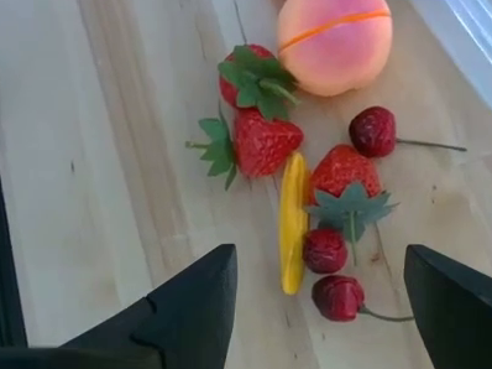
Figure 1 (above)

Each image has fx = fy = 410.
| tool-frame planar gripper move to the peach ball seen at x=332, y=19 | 0.5cm right, 6.4cm up |
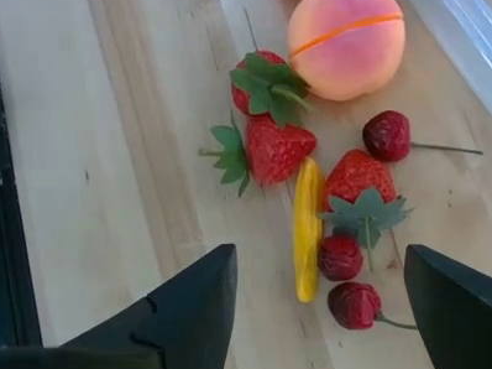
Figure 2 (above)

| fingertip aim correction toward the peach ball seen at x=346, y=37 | 1.1cm right, 5.7cm up |
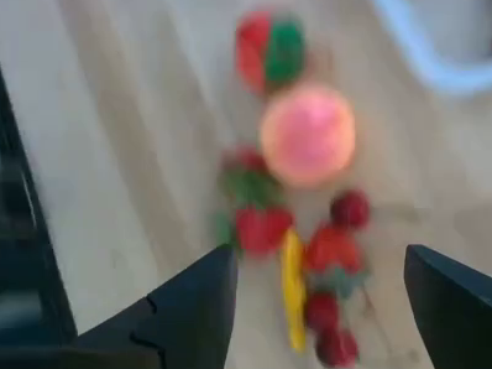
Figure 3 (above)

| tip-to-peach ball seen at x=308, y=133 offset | 0.3cm left, 1.2cm up, 10.6cm forward |
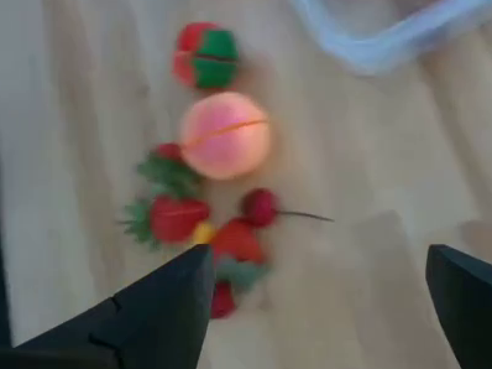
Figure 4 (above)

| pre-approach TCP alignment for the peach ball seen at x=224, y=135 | 4.9cm left, 0.7cm up |
